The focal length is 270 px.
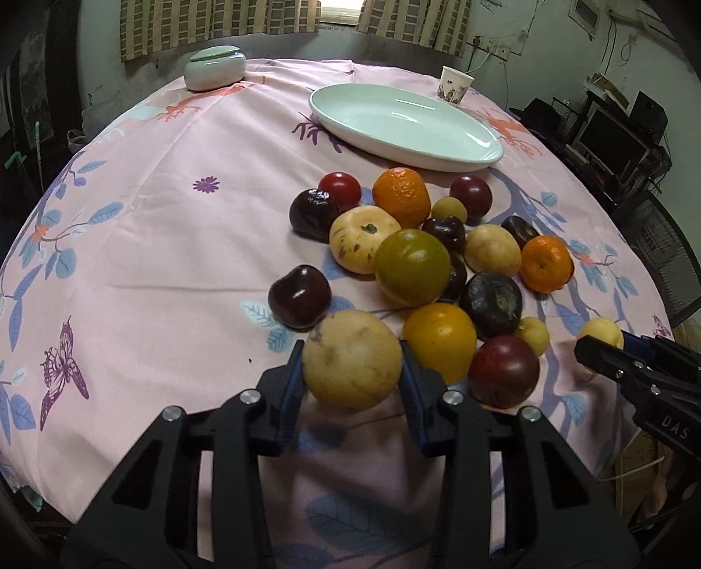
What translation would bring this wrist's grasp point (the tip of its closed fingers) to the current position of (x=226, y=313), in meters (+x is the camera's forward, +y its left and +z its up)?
(0.008, 0.069, 0.015)

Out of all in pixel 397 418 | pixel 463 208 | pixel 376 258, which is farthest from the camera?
pixel 463 208

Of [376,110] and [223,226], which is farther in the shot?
[376,110]

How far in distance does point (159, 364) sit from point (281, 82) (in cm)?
50.3

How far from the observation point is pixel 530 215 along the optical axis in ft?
0.828

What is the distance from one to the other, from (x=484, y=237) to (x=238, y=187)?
7.78 inches

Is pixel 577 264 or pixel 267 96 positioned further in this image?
pixel 267 96

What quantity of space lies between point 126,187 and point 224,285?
0.181 metres

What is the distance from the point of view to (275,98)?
13.21 inches

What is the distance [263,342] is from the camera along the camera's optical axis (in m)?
0.133

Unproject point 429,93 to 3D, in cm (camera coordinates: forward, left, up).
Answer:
(49.1, -18.0, 42.1)

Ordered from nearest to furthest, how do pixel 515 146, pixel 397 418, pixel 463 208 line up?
1. pixel 397 418
2. pixel 463 208
3. pixel 515 146

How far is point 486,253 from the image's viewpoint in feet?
0.552

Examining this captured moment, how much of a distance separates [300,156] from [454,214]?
0.153m

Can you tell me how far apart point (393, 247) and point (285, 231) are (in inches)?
3.41

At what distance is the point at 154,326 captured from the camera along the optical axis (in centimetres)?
12.5

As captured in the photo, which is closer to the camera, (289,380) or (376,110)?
(289,380)

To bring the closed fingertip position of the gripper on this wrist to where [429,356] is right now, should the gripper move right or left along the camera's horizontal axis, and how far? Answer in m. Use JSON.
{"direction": "right", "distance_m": 0.036}

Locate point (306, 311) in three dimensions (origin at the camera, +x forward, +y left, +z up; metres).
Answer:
(0.130, 0.022, -0.017)

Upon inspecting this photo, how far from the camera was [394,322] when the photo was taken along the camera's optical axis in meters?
0.150

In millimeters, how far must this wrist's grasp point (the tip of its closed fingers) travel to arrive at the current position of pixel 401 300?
34

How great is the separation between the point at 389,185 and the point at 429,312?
95 mm

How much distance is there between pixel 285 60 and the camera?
1.785 ft

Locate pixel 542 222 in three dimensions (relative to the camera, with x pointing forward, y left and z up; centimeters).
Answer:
(24.9, -22.2, 6.5)

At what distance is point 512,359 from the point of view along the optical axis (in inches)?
4.34

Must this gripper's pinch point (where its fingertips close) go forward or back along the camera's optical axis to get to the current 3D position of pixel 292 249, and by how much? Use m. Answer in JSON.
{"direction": "forward", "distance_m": 0.042}

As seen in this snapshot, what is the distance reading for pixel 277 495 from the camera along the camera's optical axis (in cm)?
8.0
